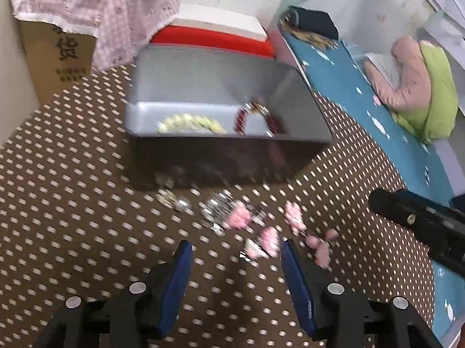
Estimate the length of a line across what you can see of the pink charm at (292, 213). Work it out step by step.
Physical size ≈ 3.0 cm
Edge pixels: (289, 201), (298, 233)
Size in the image = √((298 - 289)² + (233 - 201)²) = 33 px
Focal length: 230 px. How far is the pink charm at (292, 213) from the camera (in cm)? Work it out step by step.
Distance from the camera = focal length × physical size / size in the image = 230 × 3.0 / 33 = 20.9 cm
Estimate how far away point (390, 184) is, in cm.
27.9
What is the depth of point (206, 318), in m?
0.139
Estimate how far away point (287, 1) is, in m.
1.068
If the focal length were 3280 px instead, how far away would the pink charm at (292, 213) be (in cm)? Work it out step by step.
Distance from the camera = focal length × physical size / size in the image = 3280 × 3.0 / 33 = 298.2 cm
